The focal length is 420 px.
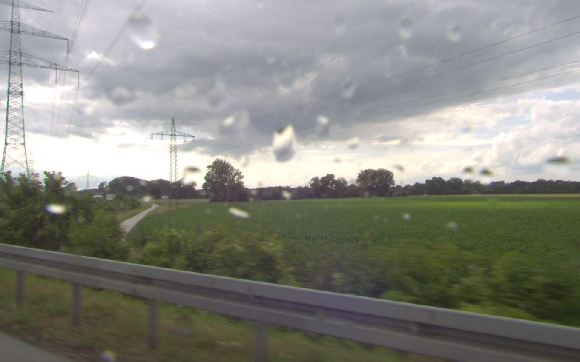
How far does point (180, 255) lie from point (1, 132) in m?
4.66

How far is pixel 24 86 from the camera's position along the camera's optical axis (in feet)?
28.6

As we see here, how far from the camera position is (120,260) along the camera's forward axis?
30.8ft

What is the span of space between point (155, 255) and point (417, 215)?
66884 millimetres

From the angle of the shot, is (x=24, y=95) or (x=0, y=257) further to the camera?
(x=24, y=95)

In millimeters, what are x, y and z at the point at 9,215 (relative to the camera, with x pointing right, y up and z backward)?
(-7254, -856, -10743)

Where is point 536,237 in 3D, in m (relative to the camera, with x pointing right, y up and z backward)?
(21.41, -4.70, -36.62)

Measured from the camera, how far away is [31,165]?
8.90 m

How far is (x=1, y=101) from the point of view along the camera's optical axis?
881 centimetres

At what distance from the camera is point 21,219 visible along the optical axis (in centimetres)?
1065

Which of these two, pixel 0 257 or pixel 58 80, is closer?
pixel 0 257

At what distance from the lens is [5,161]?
875 centimetres

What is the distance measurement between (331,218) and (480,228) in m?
22.6

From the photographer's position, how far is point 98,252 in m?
9.30

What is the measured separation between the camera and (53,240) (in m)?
10.8

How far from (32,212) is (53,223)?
61 centimetres

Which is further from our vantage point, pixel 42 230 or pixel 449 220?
pixel 449 220

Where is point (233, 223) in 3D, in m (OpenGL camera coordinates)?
(-8.17, -5.82, -60.21)

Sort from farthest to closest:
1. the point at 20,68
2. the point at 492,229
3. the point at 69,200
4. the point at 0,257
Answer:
the point at 492,229
the point at 69,200
the point at 20,68
the point at 0,257

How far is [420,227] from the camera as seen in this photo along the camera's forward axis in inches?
1928

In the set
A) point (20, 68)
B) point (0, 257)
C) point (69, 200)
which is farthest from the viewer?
point (69, 200)

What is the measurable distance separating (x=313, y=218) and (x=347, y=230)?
2177 centimetres

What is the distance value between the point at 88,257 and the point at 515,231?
141ft
